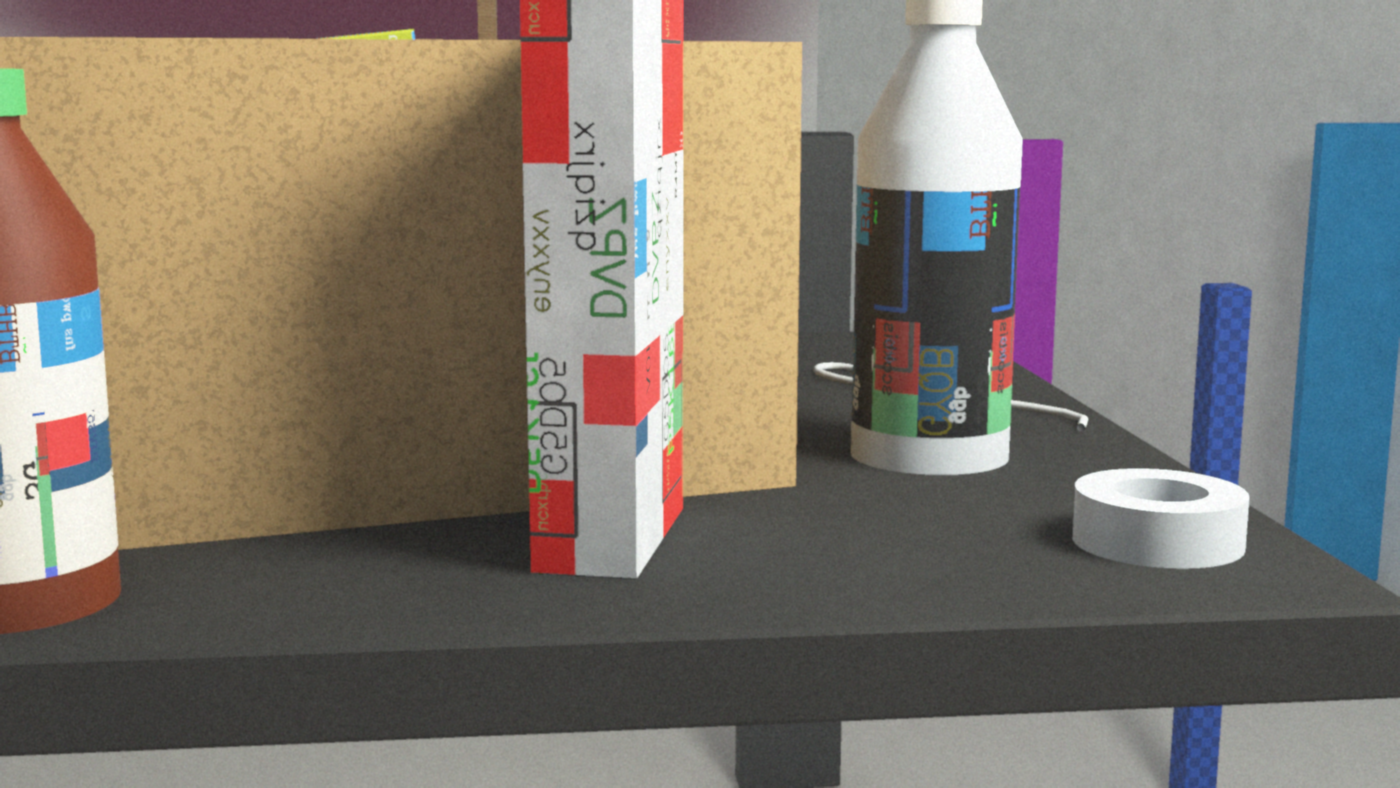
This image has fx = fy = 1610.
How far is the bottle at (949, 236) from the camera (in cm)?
64.0
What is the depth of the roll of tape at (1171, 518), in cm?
52.4
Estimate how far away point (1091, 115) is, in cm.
407.6
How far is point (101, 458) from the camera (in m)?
0.485
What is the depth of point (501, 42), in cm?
56.0
